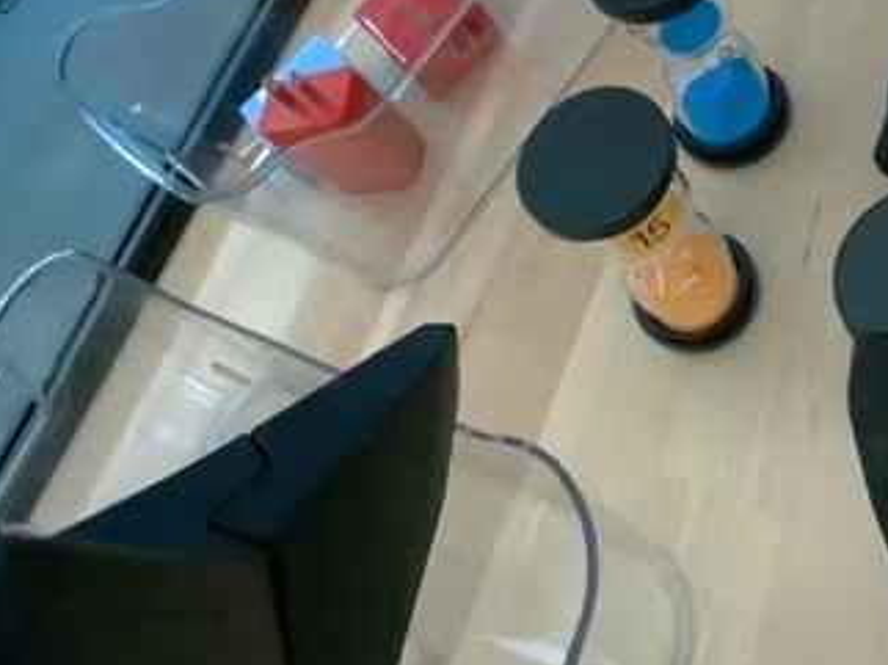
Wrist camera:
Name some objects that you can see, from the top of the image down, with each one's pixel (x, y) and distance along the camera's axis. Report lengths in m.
- red plastic block: [329, 122]; 0.371 m
- orange sand timer: [602, 166]; 0.245 m

